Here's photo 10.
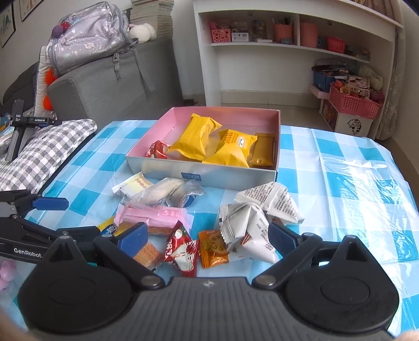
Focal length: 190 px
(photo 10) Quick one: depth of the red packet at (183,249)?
195 millimetres
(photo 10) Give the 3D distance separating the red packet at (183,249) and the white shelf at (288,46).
1069 millimetres
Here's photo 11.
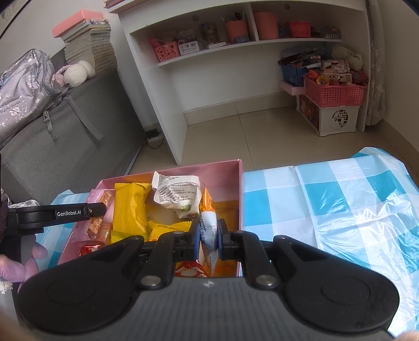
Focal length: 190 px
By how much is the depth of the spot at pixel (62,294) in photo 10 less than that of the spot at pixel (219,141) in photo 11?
941 millimetres
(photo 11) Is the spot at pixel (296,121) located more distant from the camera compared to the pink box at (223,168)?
yes
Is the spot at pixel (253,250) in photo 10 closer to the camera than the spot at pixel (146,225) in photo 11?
yes
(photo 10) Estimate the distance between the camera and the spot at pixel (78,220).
276 millimetres
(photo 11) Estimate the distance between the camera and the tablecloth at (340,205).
210 millimetres
